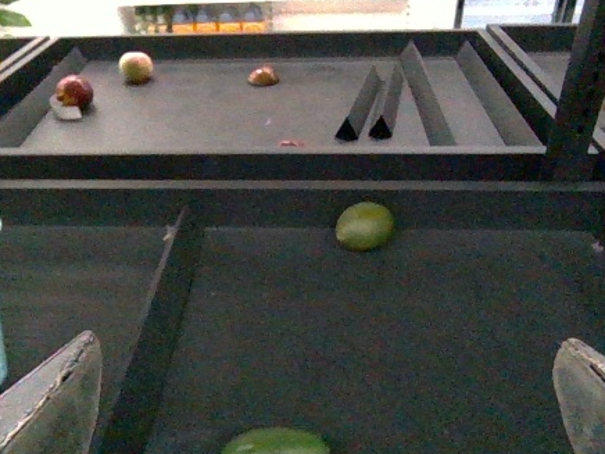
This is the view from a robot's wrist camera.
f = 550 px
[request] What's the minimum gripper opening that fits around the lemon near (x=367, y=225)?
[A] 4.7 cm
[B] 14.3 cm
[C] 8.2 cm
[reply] C
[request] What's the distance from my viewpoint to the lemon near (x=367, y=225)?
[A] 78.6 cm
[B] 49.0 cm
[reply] A
